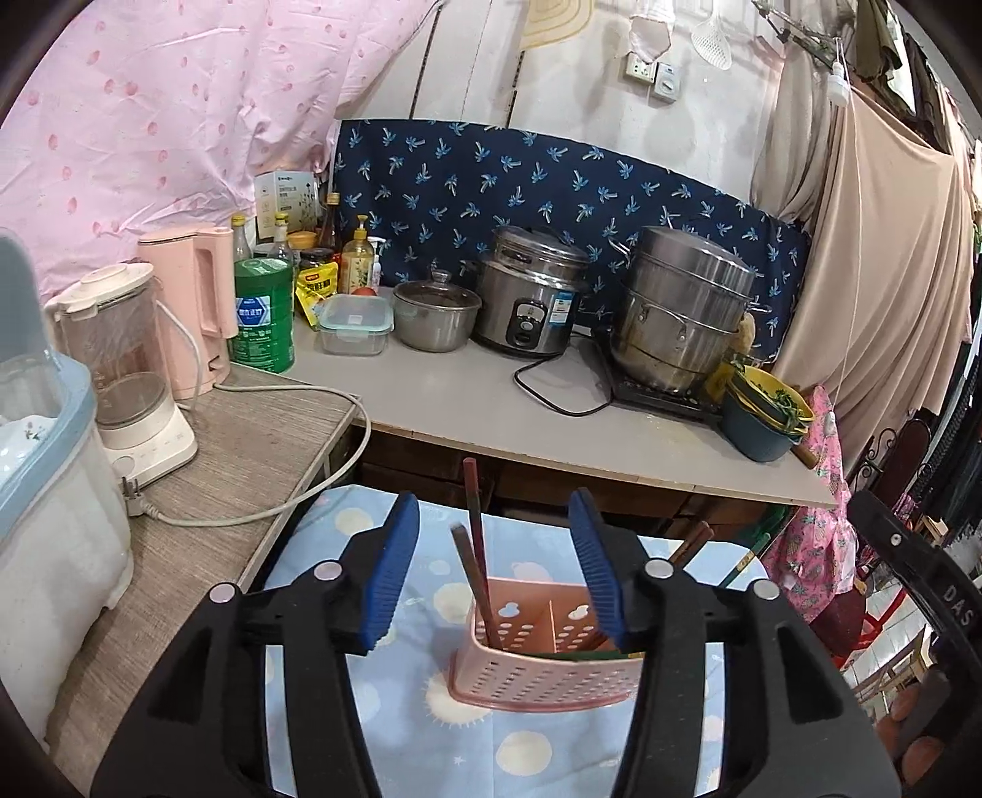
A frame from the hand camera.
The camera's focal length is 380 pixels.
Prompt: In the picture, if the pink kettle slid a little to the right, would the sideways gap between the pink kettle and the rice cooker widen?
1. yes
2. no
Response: 2

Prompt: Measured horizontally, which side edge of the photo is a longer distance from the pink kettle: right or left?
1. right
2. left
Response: 1

